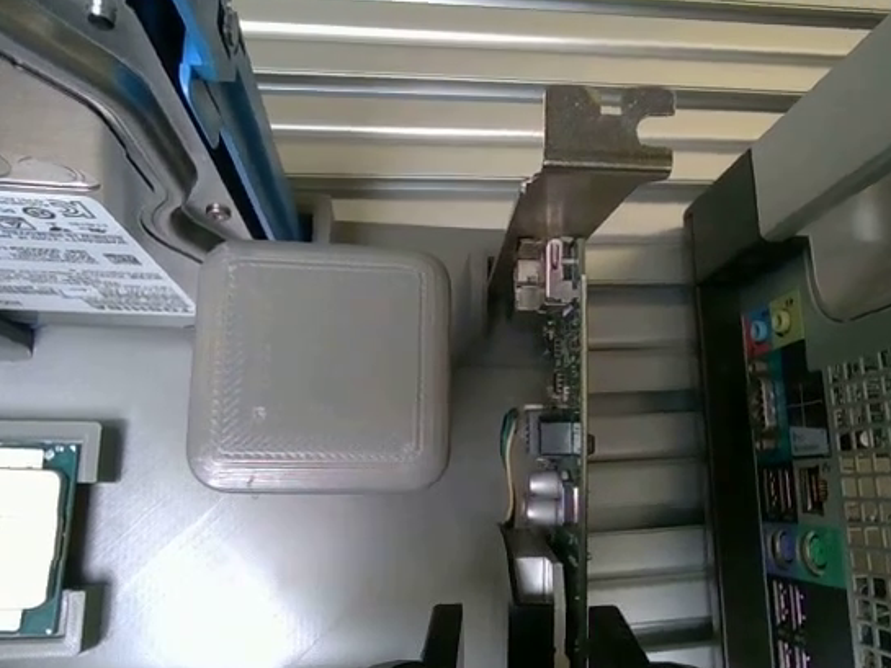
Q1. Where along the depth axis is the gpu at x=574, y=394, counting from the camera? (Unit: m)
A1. 0.134 m

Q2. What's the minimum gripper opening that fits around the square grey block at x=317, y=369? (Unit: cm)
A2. 2.8 cm

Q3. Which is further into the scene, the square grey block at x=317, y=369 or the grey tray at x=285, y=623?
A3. the grey tray

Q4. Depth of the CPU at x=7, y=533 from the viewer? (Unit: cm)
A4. 17.5 cm

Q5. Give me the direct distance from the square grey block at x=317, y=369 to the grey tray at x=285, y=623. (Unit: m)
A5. 0.151 m

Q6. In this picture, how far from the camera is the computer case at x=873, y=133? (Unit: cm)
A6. 14.1 cm

